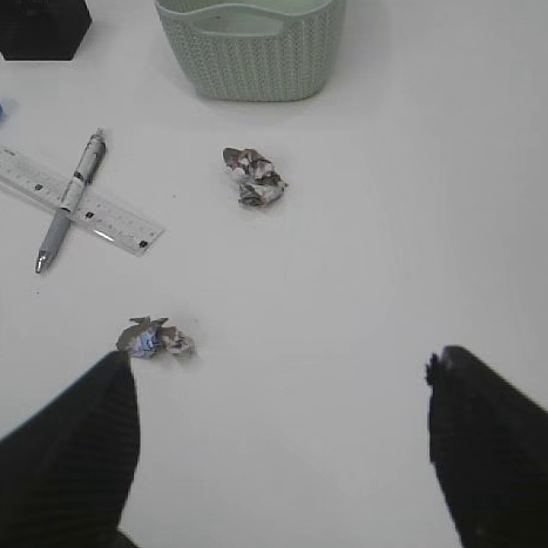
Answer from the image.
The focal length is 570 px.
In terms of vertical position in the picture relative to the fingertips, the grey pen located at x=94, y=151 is further up.
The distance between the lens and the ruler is 43.6 cm.
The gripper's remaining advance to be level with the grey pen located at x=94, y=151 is 37.5 cm.
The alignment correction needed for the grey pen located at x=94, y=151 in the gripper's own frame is 14.8 cm left and 5.6 cm down.
